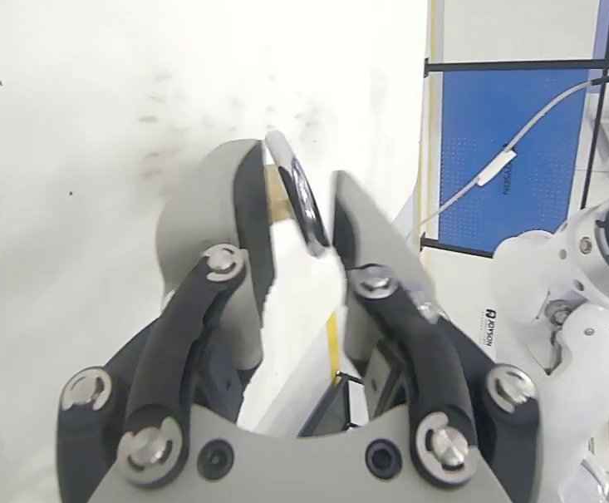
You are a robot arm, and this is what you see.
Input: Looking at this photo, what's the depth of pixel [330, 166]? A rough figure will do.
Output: That's 29 centimetres.
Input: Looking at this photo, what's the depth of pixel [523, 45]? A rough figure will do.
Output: That's 225 centimetres.
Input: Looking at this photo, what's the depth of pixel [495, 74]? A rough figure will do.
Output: That's 243 centimetres.
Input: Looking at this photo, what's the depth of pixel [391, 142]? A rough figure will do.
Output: That's 42 centimetres.
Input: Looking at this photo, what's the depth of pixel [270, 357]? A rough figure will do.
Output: That's 29 centimetres.
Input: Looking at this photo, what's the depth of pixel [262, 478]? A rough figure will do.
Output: That's 6 centimetres.
